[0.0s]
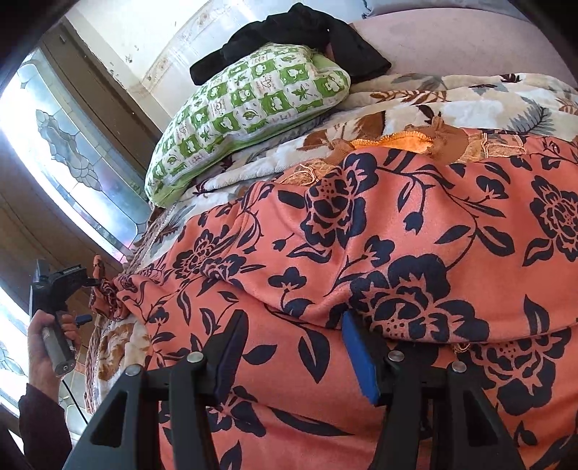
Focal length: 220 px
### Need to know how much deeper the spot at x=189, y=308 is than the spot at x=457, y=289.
9.5 cm

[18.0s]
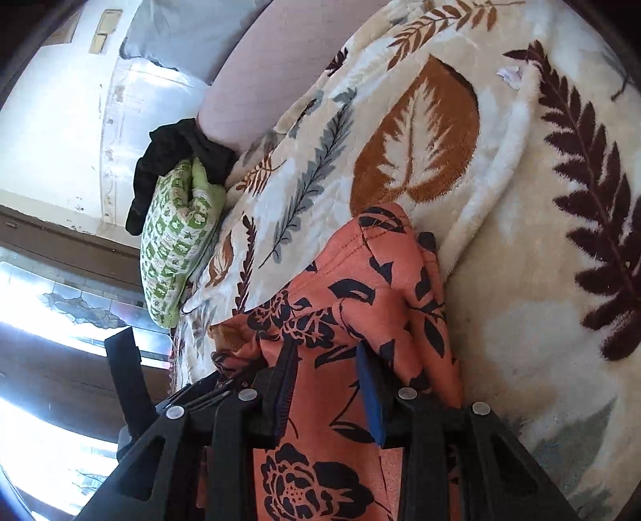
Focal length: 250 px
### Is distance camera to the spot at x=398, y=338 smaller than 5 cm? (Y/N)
N

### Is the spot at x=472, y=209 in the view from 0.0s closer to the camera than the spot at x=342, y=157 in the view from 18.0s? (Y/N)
Y

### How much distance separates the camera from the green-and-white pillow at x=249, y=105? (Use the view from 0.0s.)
30.3 cm

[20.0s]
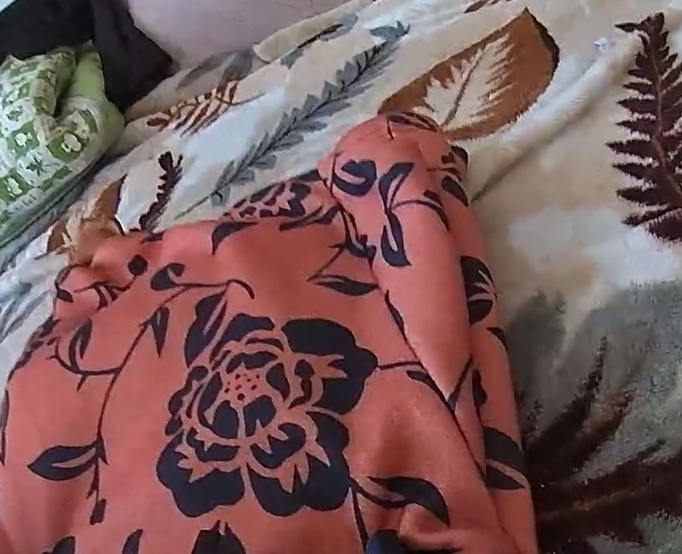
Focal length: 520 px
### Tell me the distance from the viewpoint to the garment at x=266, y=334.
16.4 cm

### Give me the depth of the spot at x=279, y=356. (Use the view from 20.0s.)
15.6 cm

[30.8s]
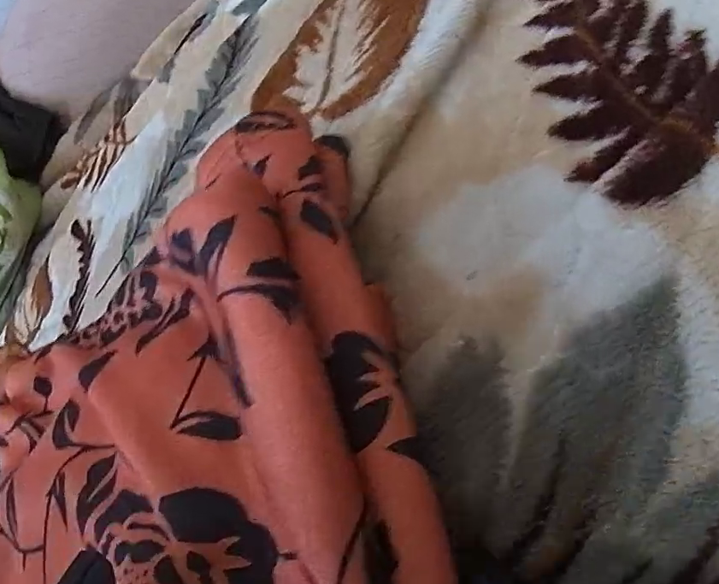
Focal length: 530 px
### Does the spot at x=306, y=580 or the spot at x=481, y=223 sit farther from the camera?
the spot at x=481, y=223

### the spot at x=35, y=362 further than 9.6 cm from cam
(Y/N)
Y

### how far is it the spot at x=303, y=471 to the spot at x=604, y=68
13.9 cm

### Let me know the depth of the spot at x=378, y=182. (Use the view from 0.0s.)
12.4 cm

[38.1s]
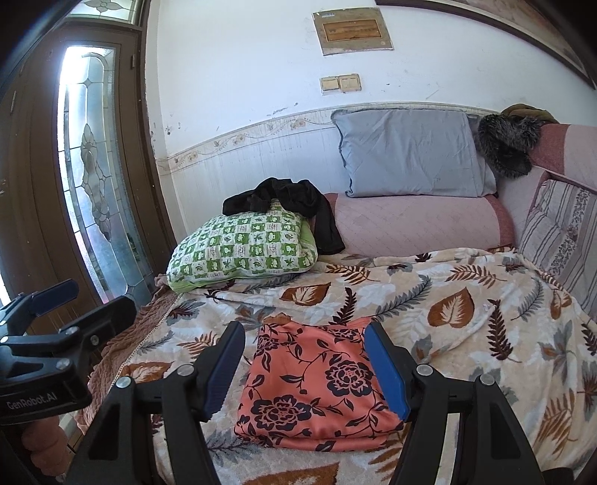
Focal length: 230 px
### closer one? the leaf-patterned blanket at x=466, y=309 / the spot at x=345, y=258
the leaf-patterned blanket at x=466, y=309

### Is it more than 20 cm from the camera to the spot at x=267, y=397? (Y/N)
Y

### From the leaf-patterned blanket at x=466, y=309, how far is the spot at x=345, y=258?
41.2 cm

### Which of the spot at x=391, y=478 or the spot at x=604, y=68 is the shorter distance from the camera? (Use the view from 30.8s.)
the spot at x=391, y=478

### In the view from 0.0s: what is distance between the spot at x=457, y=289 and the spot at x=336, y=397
7.5 cm

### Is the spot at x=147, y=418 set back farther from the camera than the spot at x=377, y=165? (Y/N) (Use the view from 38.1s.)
N

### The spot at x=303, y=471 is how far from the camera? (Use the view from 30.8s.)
9.6 cm

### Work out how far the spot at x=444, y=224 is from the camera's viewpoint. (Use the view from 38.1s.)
66.4 cm

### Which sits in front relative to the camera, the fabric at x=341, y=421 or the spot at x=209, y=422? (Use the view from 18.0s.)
the spot at x=209, y=422

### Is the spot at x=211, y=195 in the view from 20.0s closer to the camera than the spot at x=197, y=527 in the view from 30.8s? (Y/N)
N

